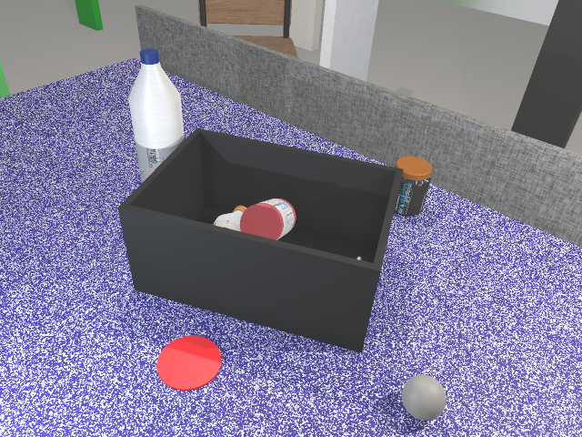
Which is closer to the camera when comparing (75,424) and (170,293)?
(75,424)

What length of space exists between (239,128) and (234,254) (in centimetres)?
64.1

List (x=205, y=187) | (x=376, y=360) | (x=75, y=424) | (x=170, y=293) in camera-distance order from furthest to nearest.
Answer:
1. (x=205, y=187)
2. (x=170, y=293)
3. (x=376, y=360)
4. (x=75, y=424)

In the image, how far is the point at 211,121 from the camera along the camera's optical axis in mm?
1284

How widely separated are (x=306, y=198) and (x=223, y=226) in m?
0.17

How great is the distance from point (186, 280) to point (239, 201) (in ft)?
0.82

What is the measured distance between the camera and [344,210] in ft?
2.95

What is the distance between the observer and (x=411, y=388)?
2.082 feet

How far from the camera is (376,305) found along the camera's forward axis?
80.9 cm

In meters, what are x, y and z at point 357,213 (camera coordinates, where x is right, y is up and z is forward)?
(0.122, 0.009, 0.892)

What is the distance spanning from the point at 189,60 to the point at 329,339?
107.1 cm

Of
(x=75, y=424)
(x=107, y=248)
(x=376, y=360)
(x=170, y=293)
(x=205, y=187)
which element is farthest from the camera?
(x=205, y=187)

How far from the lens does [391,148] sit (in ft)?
3.86

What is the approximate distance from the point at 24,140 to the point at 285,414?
3.017 feet

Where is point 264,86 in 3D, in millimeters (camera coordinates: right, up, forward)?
(-74, 363, 1345)

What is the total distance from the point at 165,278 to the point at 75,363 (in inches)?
6.77

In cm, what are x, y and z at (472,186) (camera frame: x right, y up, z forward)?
(40.2, 7.2, 108.6)

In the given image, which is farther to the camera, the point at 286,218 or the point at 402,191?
the point at 402,191

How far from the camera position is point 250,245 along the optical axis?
66.8 centimetres

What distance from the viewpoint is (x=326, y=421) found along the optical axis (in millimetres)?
644

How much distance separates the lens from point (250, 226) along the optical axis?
0.77 meters

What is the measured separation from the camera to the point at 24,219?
3.056 ft
